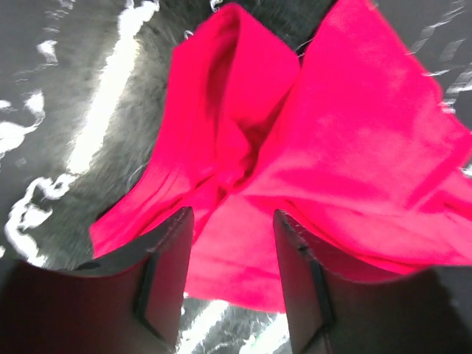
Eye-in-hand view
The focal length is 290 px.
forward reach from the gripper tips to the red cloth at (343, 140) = 8.0cm
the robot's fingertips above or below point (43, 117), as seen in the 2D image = Below
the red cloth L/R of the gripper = Right
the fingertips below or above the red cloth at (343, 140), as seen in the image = Below
